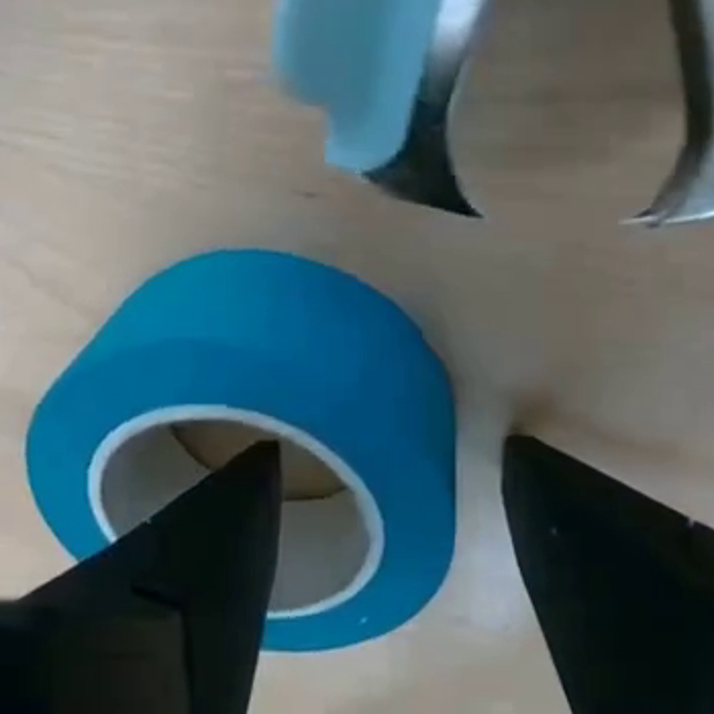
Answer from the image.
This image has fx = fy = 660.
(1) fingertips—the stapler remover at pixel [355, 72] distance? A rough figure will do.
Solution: I estimate 7 centimeters.
